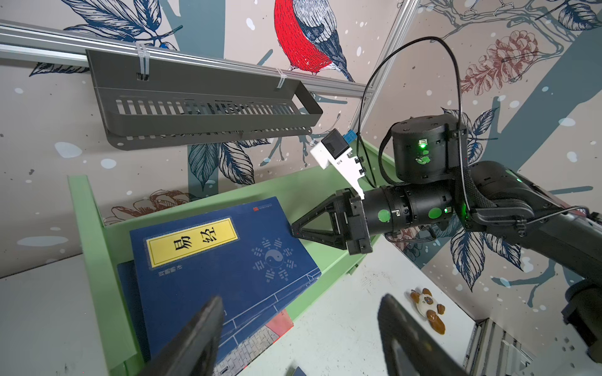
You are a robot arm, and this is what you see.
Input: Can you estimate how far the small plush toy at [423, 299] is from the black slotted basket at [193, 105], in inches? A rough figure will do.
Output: 30 in
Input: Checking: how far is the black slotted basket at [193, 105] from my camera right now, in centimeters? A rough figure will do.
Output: 40 cm
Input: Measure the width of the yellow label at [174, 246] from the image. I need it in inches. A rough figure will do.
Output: 1 in
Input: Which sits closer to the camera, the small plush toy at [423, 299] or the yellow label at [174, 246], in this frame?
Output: the yellow label
